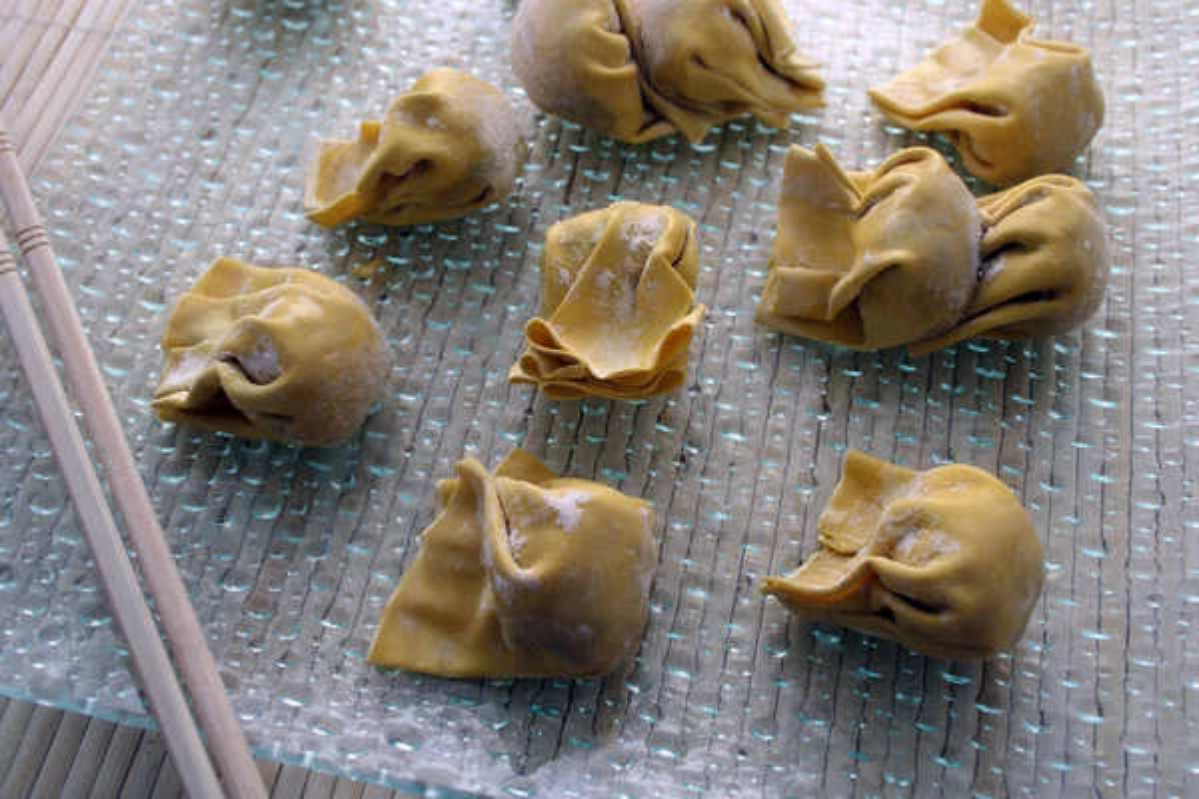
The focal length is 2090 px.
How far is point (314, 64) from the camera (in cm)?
44.1
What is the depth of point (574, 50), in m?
0.401
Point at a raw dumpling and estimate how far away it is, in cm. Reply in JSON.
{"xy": [522, 578], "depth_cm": 34.8}
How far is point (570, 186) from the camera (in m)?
0.419
